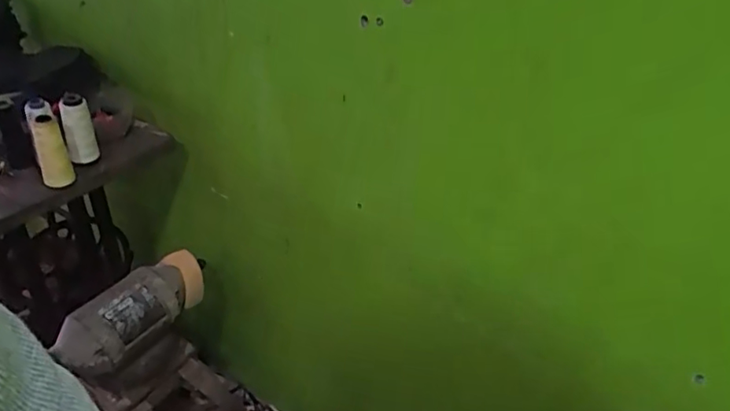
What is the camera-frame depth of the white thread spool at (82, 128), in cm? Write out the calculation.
Edges: (69, 92), (87, 164)
Actual size parallel to the image plane ≈ 12.4 cm
Apparent size = √((87 − 69)² + (164 − 92)²) = 74 px
Focal length ≈ 580 px
Distance from the camera = focal length × actual size ÷ apparent size = 580 × 12.4 ÷ 74 = 97.2 cm
